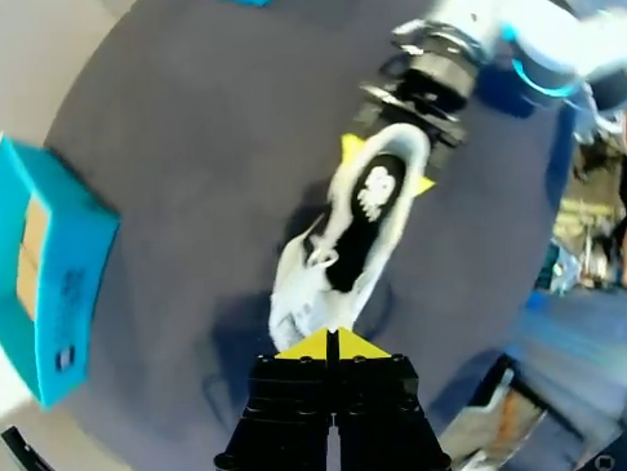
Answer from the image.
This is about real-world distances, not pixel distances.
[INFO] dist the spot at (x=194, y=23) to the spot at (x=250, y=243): 39.7cm
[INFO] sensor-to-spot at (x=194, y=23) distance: 33.5cm
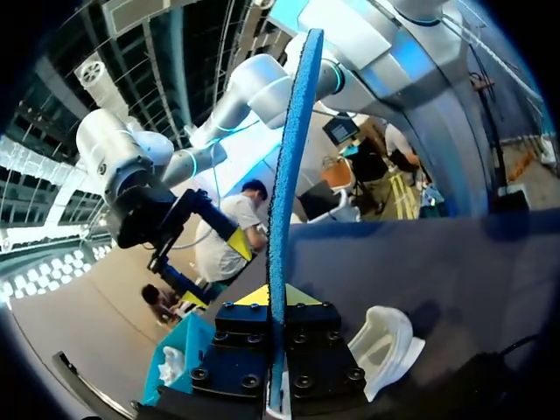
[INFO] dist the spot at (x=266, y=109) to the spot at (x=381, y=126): 273.9cm
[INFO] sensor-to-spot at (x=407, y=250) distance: 33.6cm
